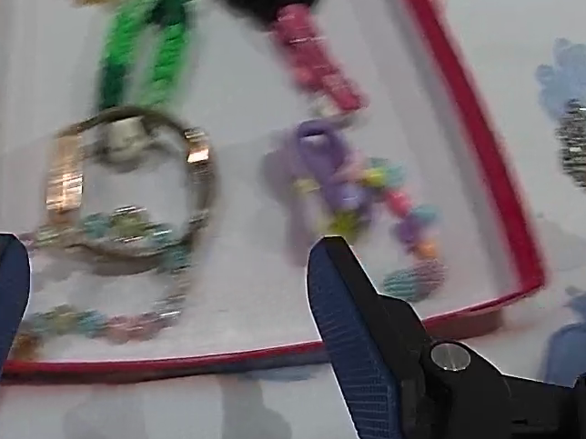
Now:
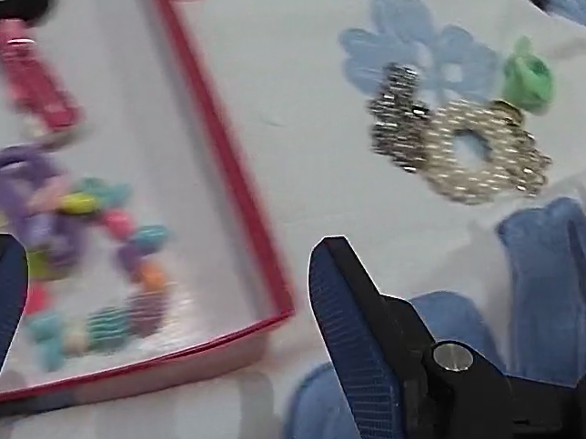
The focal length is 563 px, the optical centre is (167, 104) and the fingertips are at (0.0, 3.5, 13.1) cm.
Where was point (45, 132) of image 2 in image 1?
[334, 112]
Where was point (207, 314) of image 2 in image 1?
[465, 285]
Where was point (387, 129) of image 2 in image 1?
[571, 153]
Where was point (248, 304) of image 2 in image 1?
[493, 278]
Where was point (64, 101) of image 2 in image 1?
[348, 87]
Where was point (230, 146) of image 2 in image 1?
[496, 145]
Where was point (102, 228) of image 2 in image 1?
[385, 203]
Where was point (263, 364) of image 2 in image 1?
[508, 328]
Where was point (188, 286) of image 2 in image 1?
[451, 260]
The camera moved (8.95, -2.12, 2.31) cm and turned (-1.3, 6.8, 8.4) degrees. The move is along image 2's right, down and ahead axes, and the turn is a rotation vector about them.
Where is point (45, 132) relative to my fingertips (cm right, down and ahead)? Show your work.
Same point in image 1: (334, 112)
Lens distortion: small
With the camera's turn undone = (334, 112) rotated by (1.3, -6.8, -8.4) degrees = (262, 80)
Parallax in x = 262 - 45 = 217 px
Pixels from centre = 262 - 167 = 95 px
Depth = (focal length * move right - pixels from centre * move ahead) / parallax = (563 * 8.95 - 95 * 2.31) / 217 = (5038.85 - 219.45) / 217 = 4819.4 / 217 = 22.2 cm
Right of the camera = (x - centre x) * depth / focal length = (45 - 167) * 22.2 / 563 = -4.8 cm
Down from the camera = (y - centre y) * depth / focal length = (132 - 104) * 22.2 / 563 = 1.1 cm
Offset = (right, down, depth) - fingertips = (-4.8, 1.1, 22.2) - (0.0, 3.5, 13.1) = (-4.8, -2.4, 9.1) cm
If I closed now, would that point be between the fingertips? no
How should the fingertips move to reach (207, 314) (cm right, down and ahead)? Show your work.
Same point in image 1: (465, 285)
Lens distortion: too large to triangulate
Estimated depth: about 18.4 cm
Right of the camera: about 1.4 cm
Down from the camera: about 7.3 cm
Offset = (right, down, depth) - fingertips = (1.4, 7.3, 18.4) - (0.0, 3.5, 13.1) = (1.4, 3.8, 5.3) cm
If I closed now, would that point be between the fingertips? no
